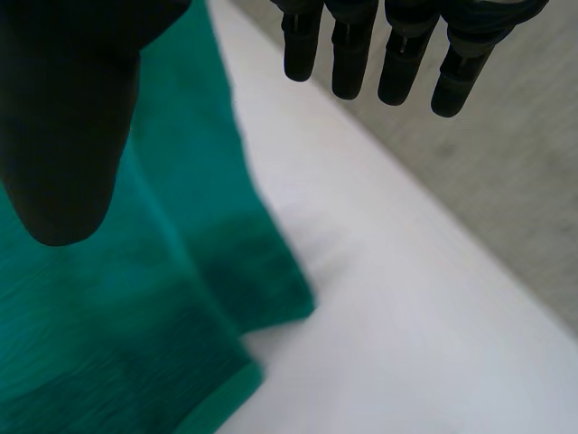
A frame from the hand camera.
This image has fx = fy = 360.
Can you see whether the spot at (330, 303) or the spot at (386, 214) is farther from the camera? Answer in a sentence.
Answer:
Of the spot at (330, 303) and the spot at (386, 214), the more distant from the viewpoint is the spot at (386, 214).
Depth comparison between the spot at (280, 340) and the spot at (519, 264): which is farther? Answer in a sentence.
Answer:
Comparing the spot at (519, 264) and the spot at (280, 340), the more distant object is the spot at (519, 264).
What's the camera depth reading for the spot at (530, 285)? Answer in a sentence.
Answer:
The spot at (530, 285) lies at roughly 21.9 inches from the camera.
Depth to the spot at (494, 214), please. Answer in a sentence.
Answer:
The distance from the camera to the spot at (494, 214) comes out to 22.1 inches.
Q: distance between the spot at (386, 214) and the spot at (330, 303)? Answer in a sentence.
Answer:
The vector from the spot at (386, 214) to the spot at (330, 303) has a length of 8.1 inches.
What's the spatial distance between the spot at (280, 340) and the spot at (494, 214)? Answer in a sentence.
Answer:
Measured point to point, the spot at (280, 340) and the spot at (494, 214) are 18.1 inches apart.
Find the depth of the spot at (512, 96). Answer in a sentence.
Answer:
The distance from the camera to the spot at (512, 96) comes out to 19.9 inches.
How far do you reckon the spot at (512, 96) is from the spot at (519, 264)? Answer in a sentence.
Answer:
A string stretched from the spot at (512, 96) to the spot at (519, 264) would measure 10.1 inches.
